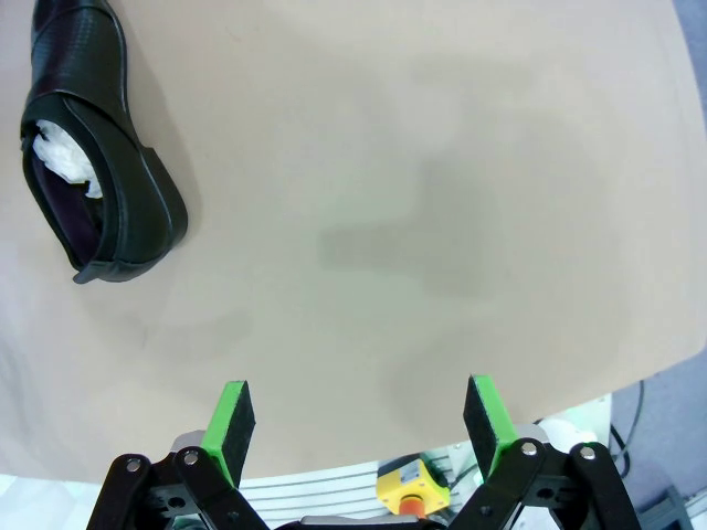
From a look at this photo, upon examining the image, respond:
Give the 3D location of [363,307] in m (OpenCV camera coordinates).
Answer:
(0.007, 0.025, 0.298)

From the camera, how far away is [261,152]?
26.4cm

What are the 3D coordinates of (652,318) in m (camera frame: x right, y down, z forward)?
(0.263, 0.040, 0.284)

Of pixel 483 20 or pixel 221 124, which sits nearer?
pixel 483 20

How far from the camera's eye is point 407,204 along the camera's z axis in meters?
0.27

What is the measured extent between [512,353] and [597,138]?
18.0cm

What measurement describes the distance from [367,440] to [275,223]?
0.684 feet

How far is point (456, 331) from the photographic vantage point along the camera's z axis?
0.30 meters

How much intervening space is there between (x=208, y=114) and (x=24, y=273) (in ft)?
0.88

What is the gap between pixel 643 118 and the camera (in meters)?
0.23

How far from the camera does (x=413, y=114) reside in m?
0.25

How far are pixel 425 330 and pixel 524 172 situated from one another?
13.8 centimetres

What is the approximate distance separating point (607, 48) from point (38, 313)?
567 millimetres

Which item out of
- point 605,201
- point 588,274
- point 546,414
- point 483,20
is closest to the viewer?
point 483,20

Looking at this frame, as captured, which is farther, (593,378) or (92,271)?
(593,378)

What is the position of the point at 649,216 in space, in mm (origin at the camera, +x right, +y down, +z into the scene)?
(234, -45, 256)

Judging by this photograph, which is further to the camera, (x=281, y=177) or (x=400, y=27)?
(x=281, y=177)

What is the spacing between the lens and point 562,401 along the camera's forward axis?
1.043 ft

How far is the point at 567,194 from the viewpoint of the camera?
25.8 centimetres

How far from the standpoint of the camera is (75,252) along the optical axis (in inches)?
8.42

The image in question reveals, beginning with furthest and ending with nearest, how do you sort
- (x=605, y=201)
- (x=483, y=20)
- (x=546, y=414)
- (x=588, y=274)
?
(x=546, y=414) → (x=588, y=274) → (x=605, y=201) → (x=483, y=20)

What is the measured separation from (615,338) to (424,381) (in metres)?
0.17

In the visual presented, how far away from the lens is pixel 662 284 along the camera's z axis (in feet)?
0.90
